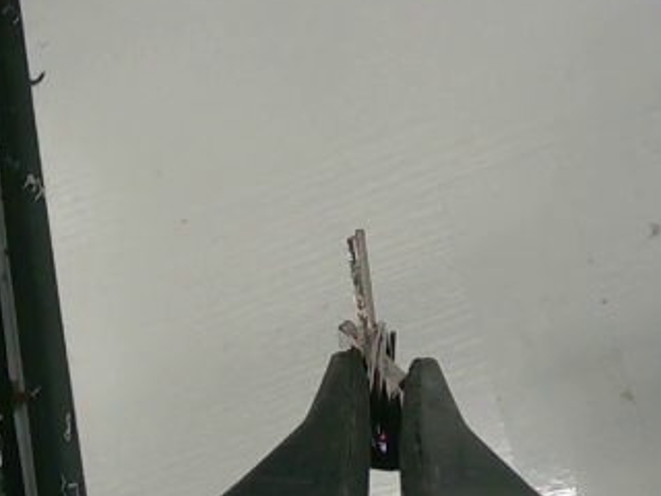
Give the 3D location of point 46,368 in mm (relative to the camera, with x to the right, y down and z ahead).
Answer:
(-135, 58, 396)

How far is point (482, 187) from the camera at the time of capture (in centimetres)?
31.9

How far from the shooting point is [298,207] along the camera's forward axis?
352 millimetres

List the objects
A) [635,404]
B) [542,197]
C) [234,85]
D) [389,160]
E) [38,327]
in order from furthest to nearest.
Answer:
[38,327] > [234,85] > [389,160] > [542,197] > [635,404]

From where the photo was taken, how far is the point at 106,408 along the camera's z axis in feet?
1.22

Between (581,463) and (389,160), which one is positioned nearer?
(581,463)

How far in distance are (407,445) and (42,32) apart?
0.40 meters

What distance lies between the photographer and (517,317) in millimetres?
302

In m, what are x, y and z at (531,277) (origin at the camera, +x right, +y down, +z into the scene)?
(0.077, 0.012, 0.303)

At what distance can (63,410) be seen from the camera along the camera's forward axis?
1.265 ft

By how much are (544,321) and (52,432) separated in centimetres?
23.6

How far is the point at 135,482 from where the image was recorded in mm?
357

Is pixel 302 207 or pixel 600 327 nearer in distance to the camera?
pixel 600 327

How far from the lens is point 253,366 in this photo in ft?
1.13

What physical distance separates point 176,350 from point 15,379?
0.316ft

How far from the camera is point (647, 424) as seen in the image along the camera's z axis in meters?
0.28

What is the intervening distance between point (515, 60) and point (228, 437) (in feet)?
0.64

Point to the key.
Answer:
[364, 292]
